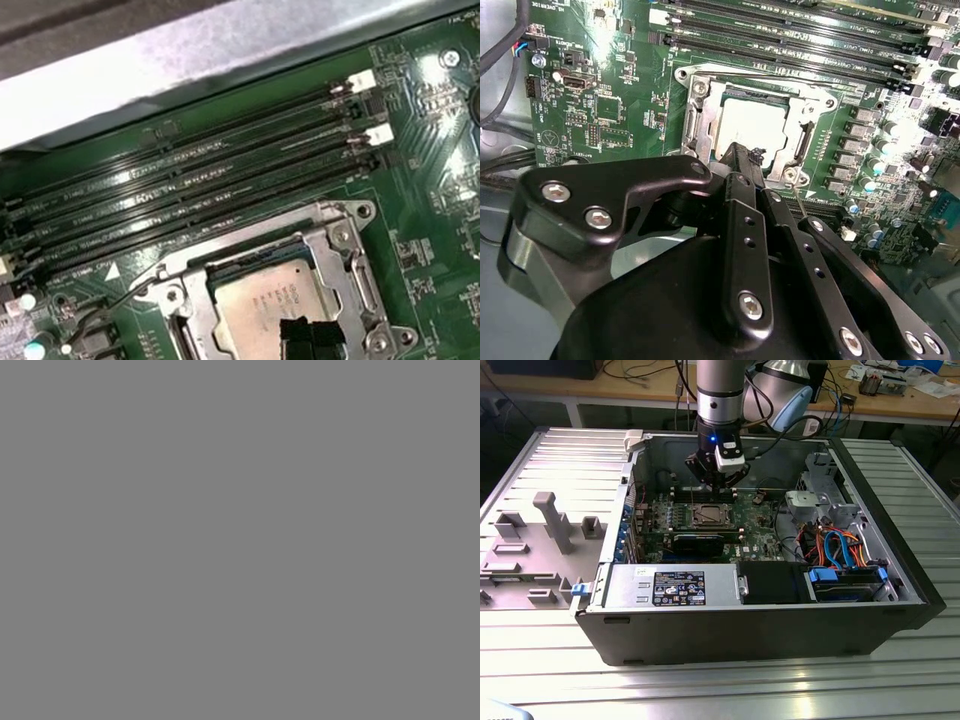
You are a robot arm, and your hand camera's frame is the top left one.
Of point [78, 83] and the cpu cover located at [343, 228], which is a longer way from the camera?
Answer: the cpu cover located at [343, 228]
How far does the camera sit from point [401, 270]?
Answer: 21 centimetres
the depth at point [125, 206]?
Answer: 20 centimetres
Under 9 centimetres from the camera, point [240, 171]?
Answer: no
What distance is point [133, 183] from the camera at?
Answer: 20 centimetres
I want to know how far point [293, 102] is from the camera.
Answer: 20 centimetres
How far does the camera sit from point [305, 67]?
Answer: 20 centimetres
